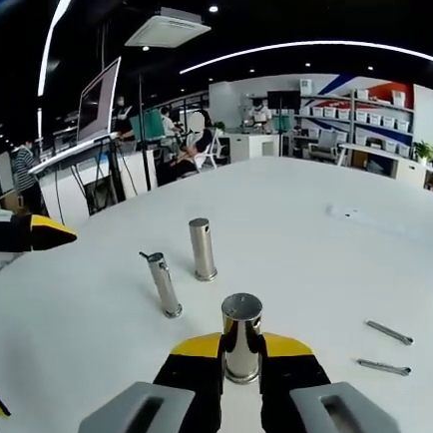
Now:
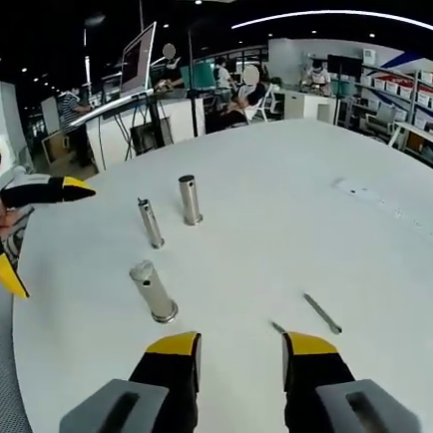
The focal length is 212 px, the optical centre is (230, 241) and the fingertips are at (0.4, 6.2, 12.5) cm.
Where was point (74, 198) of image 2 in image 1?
[47, 246]
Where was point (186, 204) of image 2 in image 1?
[198, 255]
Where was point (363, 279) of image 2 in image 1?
[401, 292]
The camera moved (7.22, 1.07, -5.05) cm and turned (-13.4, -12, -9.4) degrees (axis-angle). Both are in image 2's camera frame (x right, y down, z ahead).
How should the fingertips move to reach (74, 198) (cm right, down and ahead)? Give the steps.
In image 1: (47, 246)
Lens distortion: too large to triangulate
Estimated depth ≈ 20.9 cm
Right of the camera ≈ -19.6 cm
Down from the camera ≈ -5.5 cm
Offset = (right, down, depth) - fingertips = (-19.6, -5.5, 20.9) - (0.4, 6.2, 12.5) = (-20.0, -11.7, 8.4) cm
Would closing now pinch that exact spot? no
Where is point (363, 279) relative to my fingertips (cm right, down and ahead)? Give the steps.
In image 1: (401, 292)
Lens distortion: too large to triangulate
Estimated depth ≈ 19.5 cm
Right of the camera ≈ 14.5 cm
Down from the camera ≈ 4.2 cm
Offset = (right, down, depth) - fingertips = (14.5, 4.2, 19.5) - (0.4, 6.2, 12.5) = (14.1, -2.0, 7.0) cm
Would closing now pinch that exact spot? no
